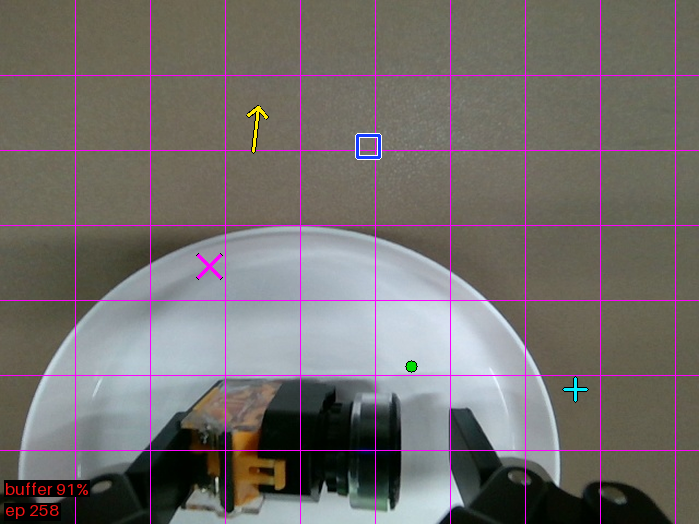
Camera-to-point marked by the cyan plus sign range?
16.8 centimeters.
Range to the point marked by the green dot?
15.6 centimeters.
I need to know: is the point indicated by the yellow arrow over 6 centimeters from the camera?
Yep.
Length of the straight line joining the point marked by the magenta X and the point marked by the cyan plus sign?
14.8 centimeters.
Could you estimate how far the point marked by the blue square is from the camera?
15.0 centimeters.
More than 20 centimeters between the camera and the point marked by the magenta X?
Nope.
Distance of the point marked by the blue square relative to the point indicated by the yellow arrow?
4.0 centimeters.
